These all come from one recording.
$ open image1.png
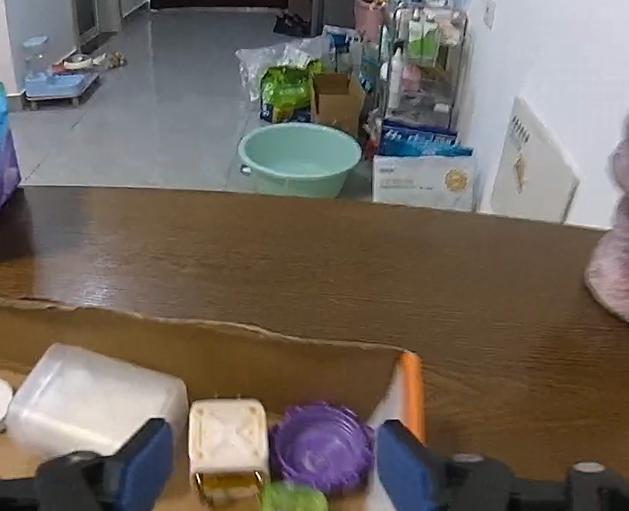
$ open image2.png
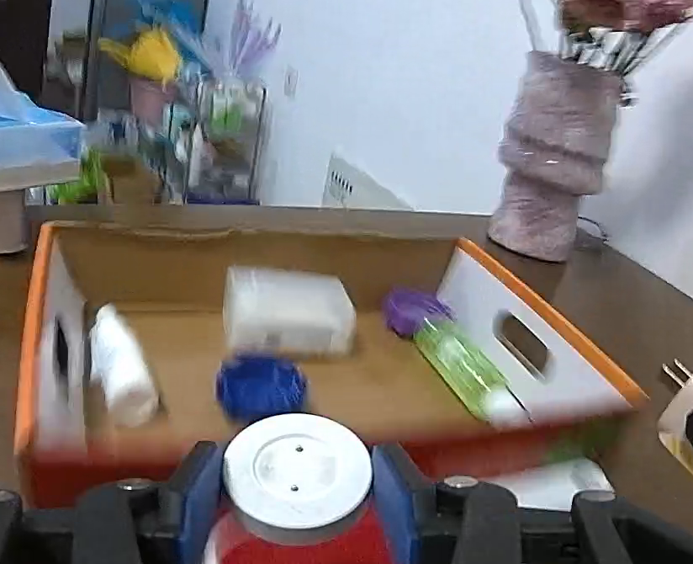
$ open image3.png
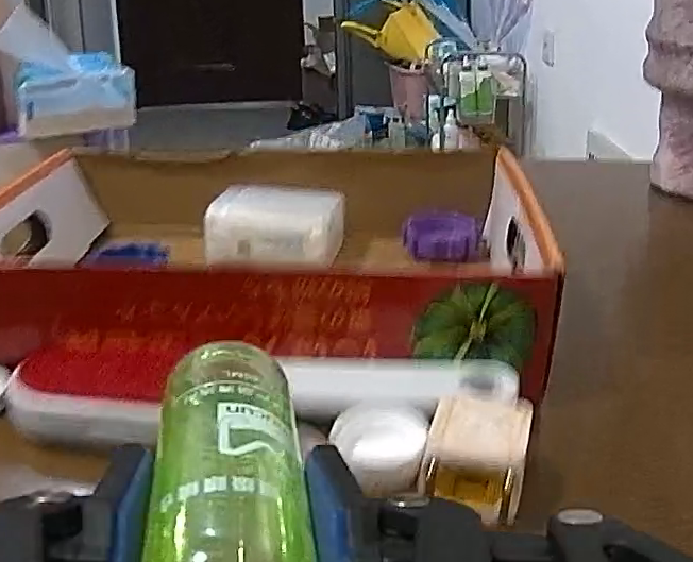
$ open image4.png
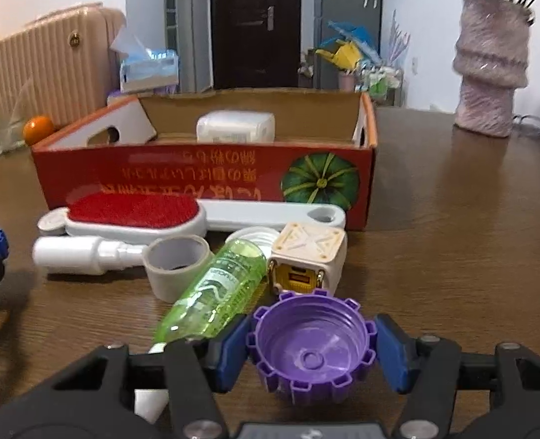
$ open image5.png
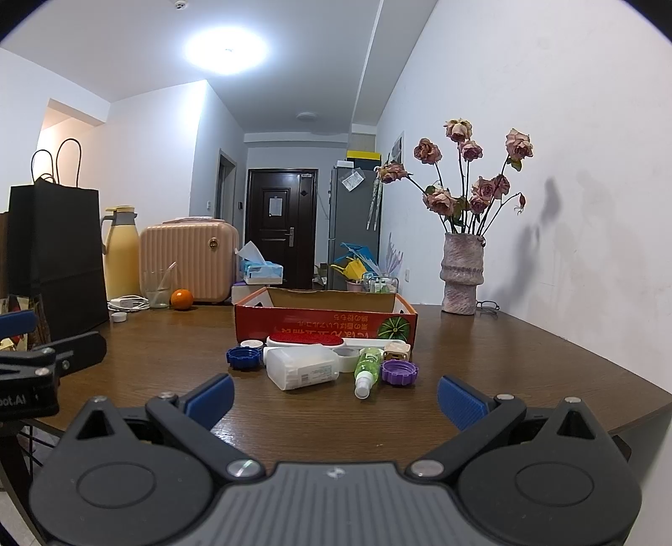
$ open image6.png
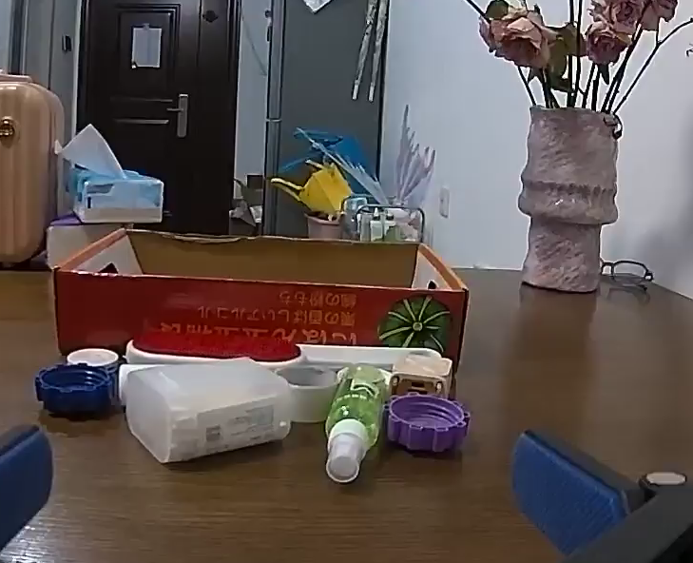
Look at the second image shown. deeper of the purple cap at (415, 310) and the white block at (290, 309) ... purple cap
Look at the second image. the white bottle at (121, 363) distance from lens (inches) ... 13.1
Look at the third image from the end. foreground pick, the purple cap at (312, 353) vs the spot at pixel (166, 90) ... purple cap at (312, 353)
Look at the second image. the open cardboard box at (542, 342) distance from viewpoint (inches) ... 16.2
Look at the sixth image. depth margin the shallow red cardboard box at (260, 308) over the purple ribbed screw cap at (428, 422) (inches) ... 4.5
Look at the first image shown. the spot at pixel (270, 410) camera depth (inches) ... 11.9
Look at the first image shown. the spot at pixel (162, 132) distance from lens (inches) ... 93.4
